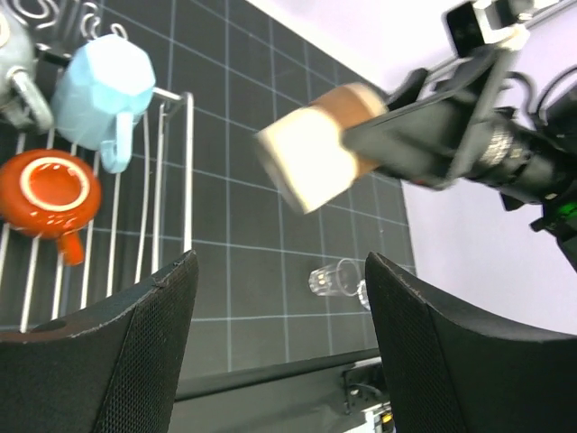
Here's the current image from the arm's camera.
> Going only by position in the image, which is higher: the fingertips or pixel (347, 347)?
In the image, the fingertips appear higher than pixel (347, 347).
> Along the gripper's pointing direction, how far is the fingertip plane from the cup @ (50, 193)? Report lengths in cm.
13.2 centimetres forward.
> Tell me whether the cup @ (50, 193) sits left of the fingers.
Yep
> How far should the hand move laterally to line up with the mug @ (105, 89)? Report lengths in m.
0.161 metres to the left, approximately.
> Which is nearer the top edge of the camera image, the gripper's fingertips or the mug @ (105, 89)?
The mug @ (105, 89) is closer to the top edge than the gripper's fingertips.
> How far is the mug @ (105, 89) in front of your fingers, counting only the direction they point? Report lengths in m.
0.212 metres.
